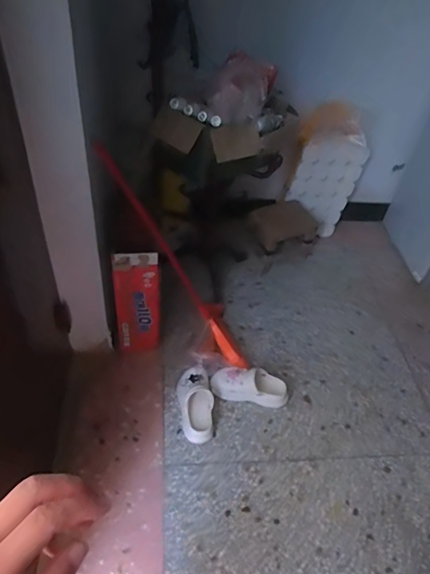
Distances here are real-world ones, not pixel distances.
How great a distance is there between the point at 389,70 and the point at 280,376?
1365mm

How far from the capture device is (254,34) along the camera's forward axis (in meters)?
1.701

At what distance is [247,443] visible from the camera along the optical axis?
1473mm

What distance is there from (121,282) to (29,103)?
1.888 feet

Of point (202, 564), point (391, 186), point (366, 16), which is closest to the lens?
point (202, 564)

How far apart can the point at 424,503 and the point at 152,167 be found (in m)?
1.439

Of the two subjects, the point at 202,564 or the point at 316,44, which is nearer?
the point at 202,564

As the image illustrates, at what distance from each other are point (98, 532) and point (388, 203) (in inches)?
74.01

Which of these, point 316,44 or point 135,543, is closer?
point 135,543

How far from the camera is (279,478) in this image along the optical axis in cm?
140.0

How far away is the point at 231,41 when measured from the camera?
5.534ft

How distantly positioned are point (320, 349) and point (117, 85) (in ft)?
3.963

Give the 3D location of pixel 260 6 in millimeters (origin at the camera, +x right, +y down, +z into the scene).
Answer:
(166, -1028, 1640)

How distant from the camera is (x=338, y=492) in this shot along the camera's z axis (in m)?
1.382

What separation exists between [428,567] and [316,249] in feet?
4.366

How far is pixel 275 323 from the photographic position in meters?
1.844

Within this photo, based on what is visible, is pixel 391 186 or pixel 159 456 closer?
pixel 159 456

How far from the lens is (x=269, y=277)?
6.509ft

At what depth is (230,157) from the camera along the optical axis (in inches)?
52.74

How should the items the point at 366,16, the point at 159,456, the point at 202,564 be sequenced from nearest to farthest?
the point at 202,564 → the point at 159,456 → the point at 366,16

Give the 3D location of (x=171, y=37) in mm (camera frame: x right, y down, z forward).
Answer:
(-142, -811, 1457)

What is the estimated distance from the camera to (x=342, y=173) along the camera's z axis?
196.9 centimetres

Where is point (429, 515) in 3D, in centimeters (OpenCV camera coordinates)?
(65.7, 69.9, 137.0)
